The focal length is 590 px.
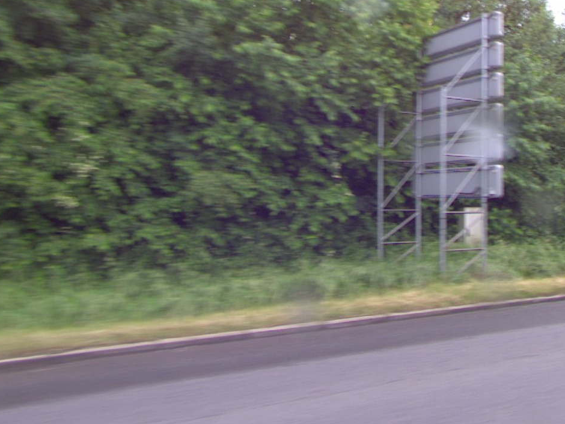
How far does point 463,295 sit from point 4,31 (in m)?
8.09

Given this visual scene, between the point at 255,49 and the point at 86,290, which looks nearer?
the point at 86,290

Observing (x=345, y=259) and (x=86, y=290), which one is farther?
(x=345, y=259)

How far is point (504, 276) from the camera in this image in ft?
35.7

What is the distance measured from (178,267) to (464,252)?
6.37 m

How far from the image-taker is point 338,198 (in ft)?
37.2

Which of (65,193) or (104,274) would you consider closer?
(65,193)

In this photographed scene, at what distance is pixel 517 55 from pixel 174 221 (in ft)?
30.6

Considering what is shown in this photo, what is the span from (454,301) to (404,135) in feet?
16.5

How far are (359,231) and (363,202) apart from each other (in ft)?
2.34

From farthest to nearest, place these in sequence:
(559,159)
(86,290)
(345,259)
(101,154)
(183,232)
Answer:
1. (559,159)
2. (345,259)
3. (183,232)
4. (101,154)
5. (86,290)

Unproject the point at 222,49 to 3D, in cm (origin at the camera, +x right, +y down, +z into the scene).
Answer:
(-112, -295, 1110)

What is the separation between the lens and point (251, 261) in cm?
1129

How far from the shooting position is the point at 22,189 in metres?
9.29

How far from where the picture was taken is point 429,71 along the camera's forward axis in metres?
12.3

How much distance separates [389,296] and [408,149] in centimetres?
543

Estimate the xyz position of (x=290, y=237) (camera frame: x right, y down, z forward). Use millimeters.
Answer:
(168, 464, 11333)

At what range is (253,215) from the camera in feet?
38.9

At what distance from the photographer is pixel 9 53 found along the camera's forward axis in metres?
9.36

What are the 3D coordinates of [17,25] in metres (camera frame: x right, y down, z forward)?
(-4.45, -3.01, 10.08)

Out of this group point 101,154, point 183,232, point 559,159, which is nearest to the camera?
point 101,154

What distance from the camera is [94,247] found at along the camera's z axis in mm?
10128

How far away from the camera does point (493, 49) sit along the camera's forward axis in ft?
35.1
